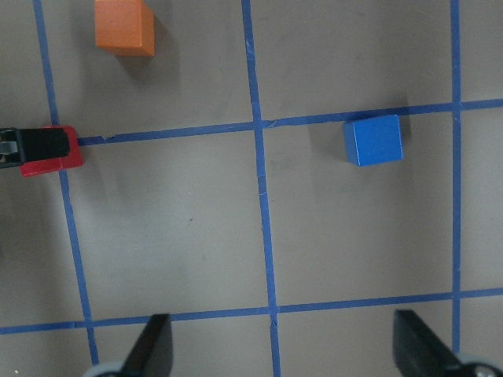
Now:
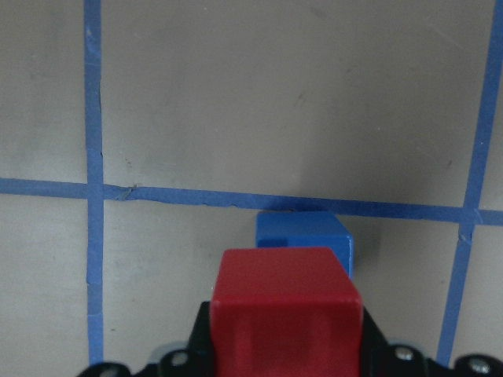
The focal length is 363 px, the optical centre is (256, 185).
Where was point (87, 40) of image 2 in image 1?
[247, 47]
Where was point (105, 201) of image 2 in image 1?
[263, 129]
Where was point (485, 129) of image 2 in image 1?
[456, 58]
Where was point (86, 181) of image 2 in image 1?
[252, 120]
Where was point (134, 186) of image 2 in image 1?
[278, 119]
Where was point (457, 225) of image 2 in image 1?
[450, 112]
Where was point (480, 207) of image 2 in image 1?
[461, 100]
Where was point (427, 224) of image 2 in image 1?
[434, 114]
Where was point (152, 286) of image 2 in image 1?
[291, 172]
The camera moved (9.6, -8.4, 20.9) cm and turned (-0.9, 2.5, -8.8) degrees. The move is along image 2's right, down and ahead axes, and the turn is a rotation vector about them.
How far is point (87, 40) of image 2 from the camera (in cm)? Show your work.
In image 1: (247, 47)
Lens distortion: small
Without the rotation = (247, 47) rotated by (0.9, -2.5, 8.8) degrees = (253, 39)
Disparity in x = 253 − 87 = 166 px
Pixels from centre = 253 − 256 = -3 px
Depth = (focal length × move right − pixels from centre × move ahead) / disparity = (363 × 9.6 − (-3) × 20.9) / 166 = (3484.8 − (-62.7)) / 166 = 3547.5 / 166 = 21.4 cm
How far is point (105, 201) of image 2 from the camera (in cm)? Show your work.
In image 1: (263, 129)
Lens distortion: small
Without the rotation = (263, 129) rotated by (0.9, -2.5, 8.8) degrees = (256, 124)
Disparity in x = 256 − 105 = 151 px
Pixels from centre = 256 − 256 = 0 px
Depth = (focal length × move right − pixels from centre × move ahead) / disparity = (363 × 9.6 − 0 × 20.9) / 151 = (3484.8 − 0) / 151 = 3484.8 / 151 = 23.1 cm
